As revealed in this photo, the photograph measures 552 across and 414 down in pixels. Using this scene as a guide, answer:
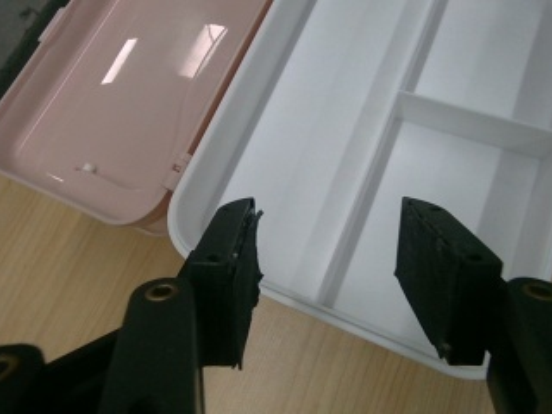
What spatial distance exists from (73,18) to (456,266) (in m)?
0.302

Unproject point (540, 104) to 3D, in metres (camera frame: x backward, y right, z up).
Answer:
(-0.180, 0.132, 0.051)

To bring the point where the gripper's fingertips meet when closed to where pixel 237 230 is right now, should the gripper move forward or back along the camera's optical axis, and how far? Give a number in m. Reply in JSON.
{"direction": "back", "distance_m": 0.026}

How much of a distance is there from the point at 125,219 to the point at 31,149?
0.112 meters

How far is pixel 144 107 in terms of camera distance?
24.5 cm

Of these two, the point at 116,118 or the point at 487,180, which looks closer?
the point at 487,180

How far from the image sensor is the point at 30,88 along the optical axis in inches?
10.11

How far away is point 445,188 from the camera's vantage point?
0.582 feet

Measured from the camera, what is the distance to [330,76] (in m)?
0.206

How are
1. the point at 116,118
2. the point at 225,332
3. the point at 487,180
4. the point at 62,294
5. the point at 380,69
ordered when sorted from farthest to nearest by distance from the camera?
1. the point at 62,294
2. the point at 116,118
3. the point at 380,69
4. the point at 487,180
5. the point at 225,332

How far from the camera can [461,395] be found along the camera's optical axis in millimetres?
239

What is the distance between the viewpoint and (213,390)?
269mm

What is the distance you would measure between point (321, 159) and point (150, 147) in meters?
0.108

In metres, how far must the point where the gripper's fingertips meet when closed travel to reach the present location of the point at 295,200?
0.076

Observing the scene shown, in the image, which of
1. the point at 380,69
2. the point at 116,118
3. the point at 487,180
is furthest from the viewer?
the point at 116,118

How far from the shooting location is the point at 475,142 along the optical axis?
181mm

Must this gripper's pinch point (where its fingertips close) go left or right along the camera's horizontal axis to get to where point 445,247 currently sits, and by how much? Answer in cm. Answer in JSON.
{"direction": "right", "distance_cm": 2.1}

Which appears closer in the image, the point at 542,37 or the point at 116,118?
the point at 542,37

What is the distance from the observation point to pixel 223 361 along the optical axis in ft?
0.256

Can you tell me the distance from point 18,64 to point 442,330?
1523mm

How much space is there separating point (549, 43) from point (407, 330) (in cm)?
16.5

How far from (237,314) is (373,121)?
0.146 meters

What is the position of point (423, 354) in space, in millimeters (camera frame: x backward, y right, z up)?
(-134, 54, -54)

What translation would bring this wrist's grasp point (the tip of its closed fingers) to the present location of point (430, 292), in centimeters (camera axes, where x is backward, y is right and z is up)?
(3.1, 2.1, -1.2)

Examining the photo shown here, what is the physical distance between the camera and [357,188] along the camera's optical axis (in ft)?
0.600

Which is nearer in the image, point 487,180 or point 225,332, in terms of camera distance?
point 225,332

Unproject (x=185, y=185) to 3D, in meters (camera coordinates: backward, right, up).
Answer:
(-0.175, -0.042, 0.010)
